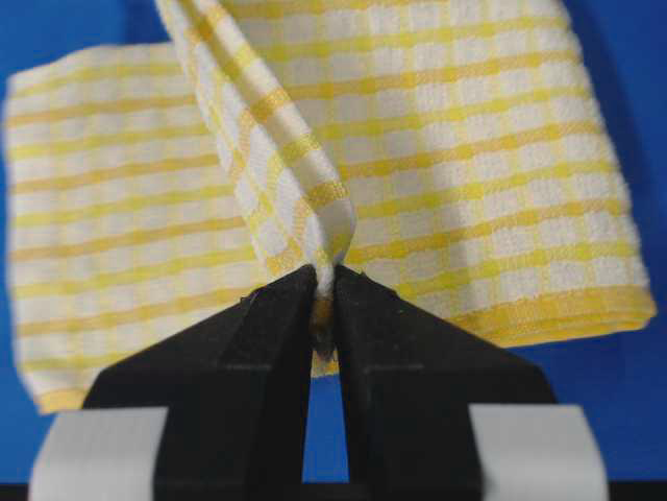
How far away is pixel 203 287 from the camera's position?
225 millimetres

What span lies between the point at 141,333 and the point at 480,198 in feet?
0.399

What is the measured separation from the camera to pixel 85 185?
0.790 feet

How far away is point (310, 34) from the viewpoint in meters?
0.254

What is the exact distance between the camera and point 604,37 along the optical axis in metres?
0.249

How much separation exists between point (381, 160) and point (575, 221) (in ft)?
0.223

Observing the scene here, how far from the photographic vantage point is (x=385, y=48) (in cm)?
25.1

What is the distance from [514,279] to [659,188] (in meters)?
0.061

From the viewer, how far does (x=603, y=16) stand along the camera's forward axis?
25.2cm

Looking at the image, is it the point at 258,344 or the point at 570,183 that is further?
the point at 570,183

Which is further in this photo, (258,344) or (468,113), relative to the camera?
(468,113)

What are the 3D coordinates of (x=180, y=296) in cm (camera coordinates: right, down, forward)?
(-4.9, 1.2, 22.5)

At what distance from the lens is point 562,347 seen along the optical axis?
0.725 ft

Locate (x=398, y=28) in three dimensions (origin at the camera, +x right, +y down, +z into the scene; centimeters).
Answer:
(2.6, -8.6, 25.3)

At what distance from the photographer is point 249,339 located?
9.8 centimetres

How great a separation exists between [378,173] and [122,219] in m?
0.090

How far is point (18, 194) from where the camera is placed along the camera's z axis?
242mm

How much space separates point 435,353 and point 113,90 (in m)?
0.201

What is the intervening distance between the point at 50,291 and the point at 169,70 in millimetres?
91

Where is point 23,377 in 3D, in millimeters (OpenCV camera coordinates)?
(-107, 41, 237)
